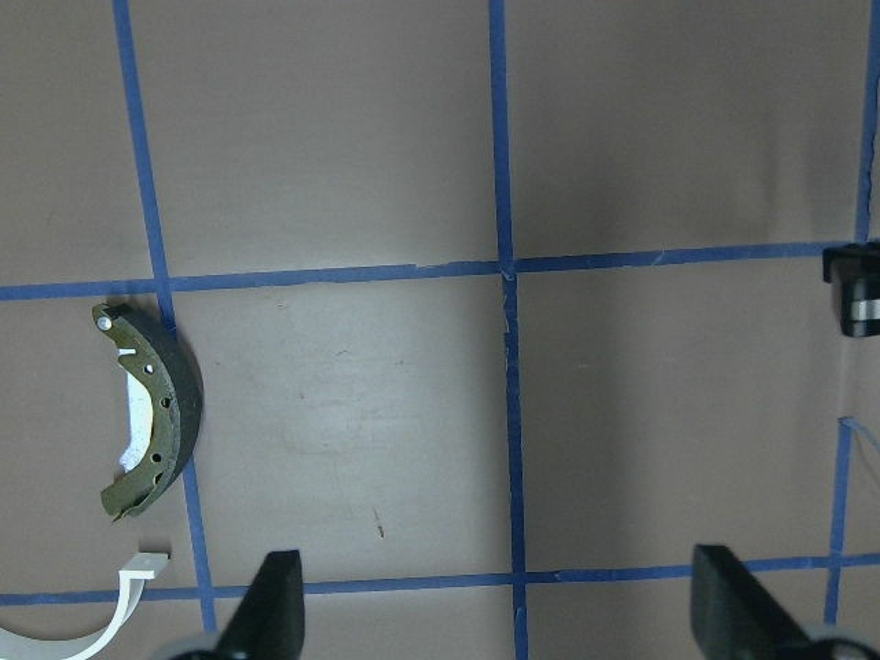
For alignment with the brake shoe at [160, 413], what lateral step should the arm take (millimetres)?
left by 212 mm
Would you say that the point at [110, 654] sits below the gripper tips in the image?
yes
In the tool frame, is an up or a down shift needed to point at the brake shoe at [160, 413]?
down
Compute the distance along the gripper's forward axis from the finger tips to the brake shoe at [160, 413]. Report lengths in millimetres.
279 mm
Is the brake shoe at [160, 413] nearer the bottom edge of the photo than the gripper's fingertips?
no
